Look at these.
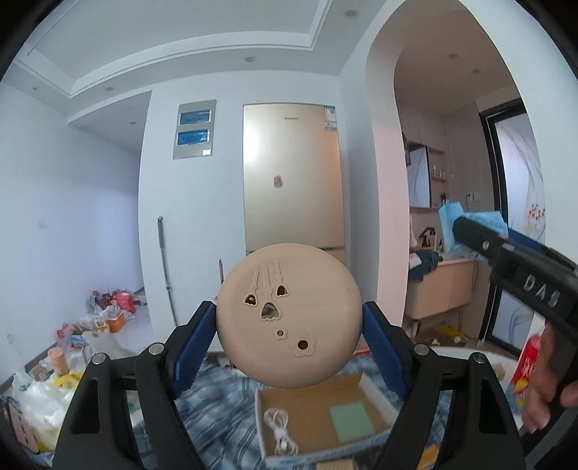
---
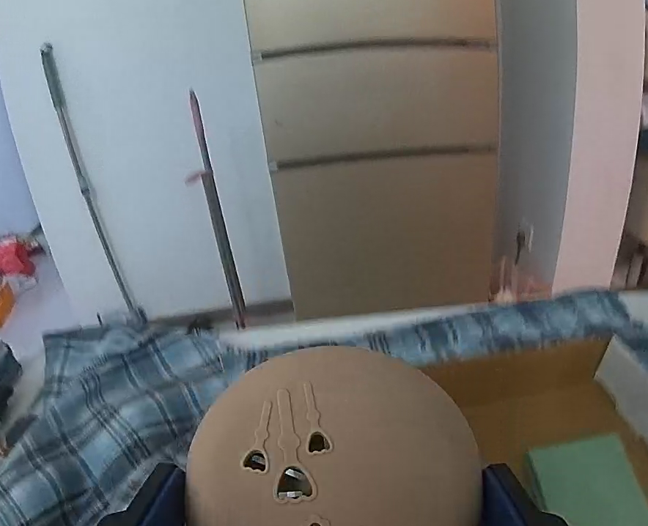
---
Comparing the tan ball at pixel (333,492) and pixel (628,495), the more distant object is pixel (628,495).
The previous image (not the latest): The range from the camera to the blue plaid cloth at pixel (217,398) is 373 mm.
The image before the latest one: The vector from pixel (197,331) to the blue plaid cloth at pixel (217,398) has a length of 423 mm.
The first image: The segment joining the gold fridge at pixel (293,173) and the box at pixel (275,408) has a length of 1019 mm.
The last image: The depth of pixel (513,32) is 1229 mm.
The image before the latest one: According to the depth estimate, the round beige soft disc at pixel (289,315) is 106 mm from the camera.
